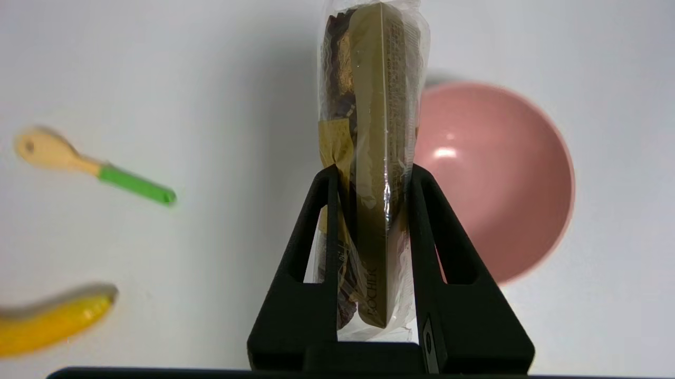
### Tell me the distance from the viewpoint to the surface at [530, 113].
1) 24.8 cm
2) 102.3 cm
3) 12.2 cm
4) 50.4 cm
1

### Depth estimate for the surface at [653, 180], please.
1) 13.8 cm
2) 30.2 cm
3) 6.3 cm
2

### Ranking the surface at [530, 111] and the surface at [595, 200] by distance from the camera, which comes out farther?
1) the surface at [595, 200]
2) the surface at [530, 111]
1

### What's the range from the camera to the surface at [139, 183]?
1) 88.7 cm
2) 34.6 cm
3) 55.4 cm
2

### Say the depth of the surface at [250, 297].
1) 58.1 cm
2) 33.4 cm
2

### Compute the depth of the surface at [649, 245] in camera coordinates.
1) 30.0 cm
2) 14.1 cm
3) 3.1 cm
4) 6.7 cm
1

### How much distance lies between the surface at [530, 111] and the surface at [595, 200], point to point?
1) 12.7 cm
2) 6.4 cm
1

